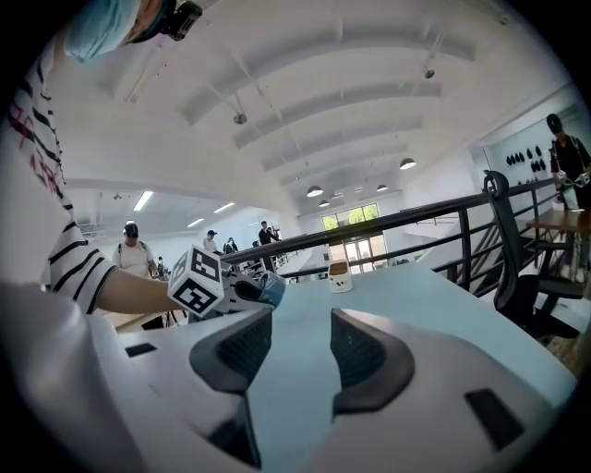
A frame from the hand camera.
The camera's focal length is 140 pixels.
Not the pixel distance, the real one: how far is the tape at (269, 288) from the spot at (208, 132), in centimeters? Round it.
~366 centimeters
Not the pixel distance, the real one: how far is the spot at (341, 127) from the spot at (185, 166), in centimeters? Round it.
~416 centimeters
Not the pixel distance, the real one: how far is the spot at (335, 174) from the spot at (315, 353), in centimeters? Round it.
~650 centimeters
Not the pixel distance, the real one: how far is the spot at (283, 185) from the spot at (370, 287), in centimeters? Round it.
~587 centimeters
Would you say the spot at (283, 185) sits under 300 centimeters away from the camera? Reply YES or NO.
NO
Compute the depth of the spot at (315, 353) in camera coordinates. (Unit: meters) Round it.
~0.28 meters
